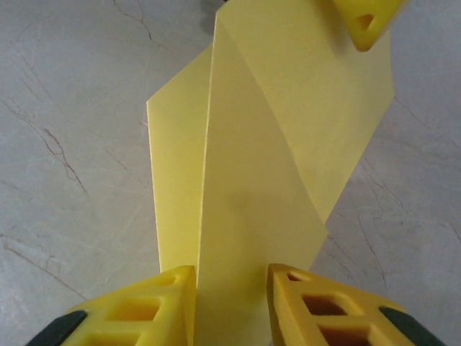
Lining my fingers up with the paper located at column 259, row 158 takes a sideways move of 0.9 cm right.
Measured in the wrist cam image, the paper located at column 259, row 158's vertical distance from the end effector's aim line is 3.6 cm up.
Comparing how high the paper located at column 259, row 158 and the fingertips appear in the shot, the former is higher.
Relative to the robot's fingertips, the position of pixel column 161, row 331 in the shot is lower.
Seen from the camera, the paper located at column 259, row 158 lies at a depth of 9.2 cm.
